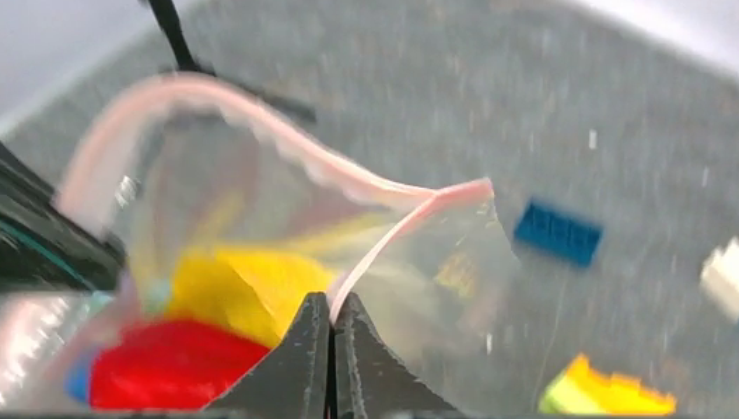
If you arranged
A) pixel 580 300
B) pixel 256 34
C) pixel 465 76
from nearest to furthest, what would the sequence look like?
pixel 580 300, pixel 465 76, pixel 256 34

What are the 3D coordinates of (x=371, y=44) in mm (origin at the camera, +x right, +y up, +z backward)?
(2, 176, -658)

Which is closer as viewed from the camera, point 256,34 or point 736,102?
point 736,102

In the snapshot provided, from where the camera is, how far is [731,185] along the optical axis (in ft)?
1.733

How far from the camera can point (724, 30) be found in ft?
1.986

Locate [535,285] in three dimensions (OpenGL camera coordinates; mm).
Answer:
(132, -61, -488)

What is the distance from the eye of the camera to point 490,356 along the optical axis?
456mm

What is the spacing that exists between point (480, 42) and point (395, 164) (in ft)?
0.597

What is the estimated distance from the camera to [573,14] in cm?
66.1

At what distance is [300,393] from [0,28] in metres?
0.716

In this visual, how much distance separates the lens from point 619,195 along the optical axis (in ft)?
1.741

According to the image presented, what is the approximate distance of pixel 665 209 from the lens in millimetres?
519

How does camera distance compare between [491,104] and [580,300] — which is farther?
[491,104]

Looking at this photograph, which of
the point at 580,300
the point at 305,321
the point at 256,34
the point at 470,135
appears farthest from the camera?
the point at 256,34

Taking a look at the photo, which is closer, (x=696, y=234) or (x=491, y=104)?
(x=696, y=234)

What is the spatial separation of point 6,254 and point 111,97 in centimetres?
52.4

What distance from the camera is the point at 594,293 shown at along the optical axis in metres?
0.481

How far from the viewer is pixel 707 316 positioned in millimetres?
465

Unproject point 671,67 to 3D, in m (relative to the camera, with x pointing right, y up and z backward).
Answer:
(0.294, 0.137, -0.609)

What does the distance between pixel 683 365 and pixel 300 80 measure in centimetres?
43.3

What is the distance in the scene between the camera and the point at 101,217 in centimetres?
17.7

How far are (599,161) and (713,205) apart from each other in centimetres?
9.7

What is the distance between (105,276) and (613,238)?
0.432 metres
